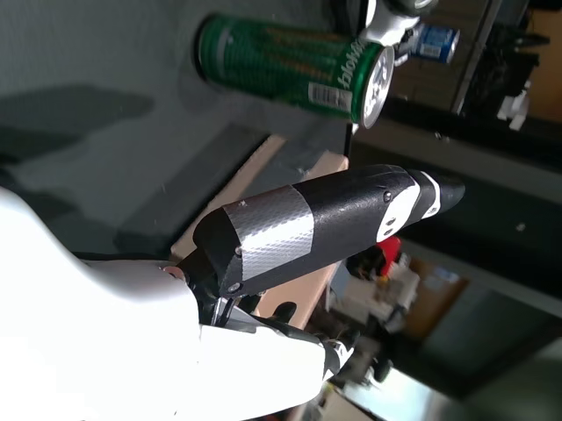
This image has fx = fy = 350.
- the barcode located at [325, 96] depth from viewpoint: 0.215 meters
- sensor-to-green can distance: 0.206 meters
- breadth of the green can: 0.046 meters
